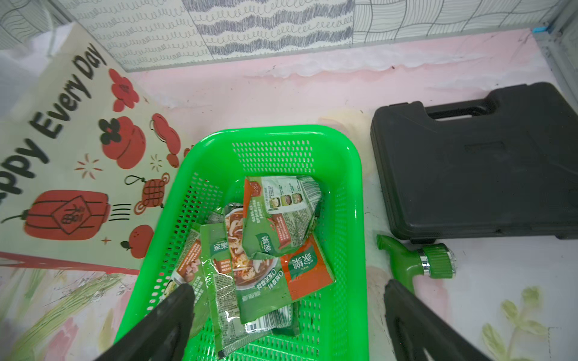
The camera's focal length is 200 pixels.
What lateral offset do the fingertips have to make up to be aligned with the basket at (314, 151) (inches)?
right: 1.6
Which lies nearer to the arm's fingertips, the green packet at (280, 199) or the black case at (480, 176)?
green packet
How far ahead, along the approach direction, is the basket from the gripper fingers (inches)? Number only.
9.3
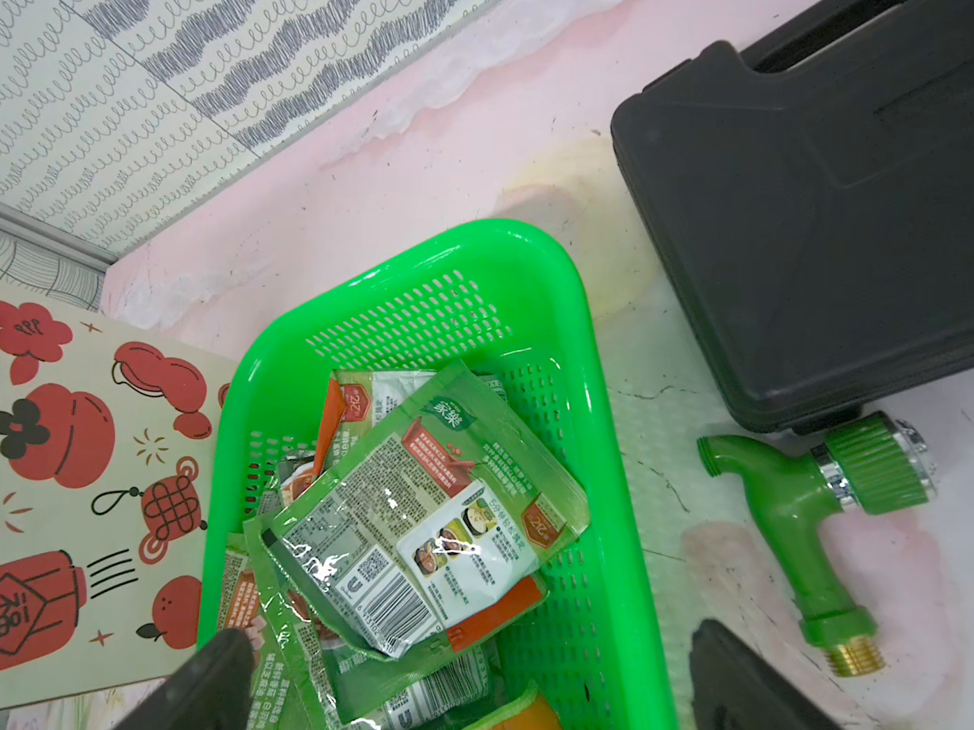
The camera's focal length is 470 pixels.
What lateral offset do the fingertips have to make up to be aligned with the black case at (882, 176) (inches)?
right: 6.8
How far ahead, along the approach direction, is the green packet at (417, 540) from the gripper fingers (inches)? Number only.
5.6
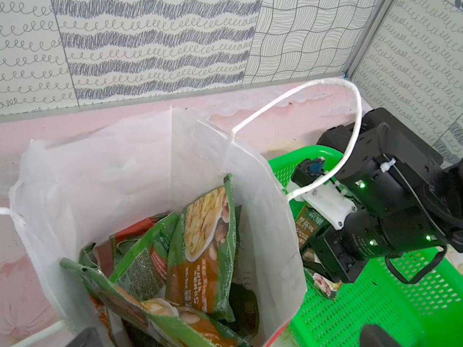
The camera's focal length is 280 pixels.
What lateral offset do the fingertips have to make up to be aligned with the packet at (204, 239) (inches)?
left: 1.1
How far ahead, along the approach direction, is the packet at (204, 239) from the gripper fingers (inches)? Number only.
6.8
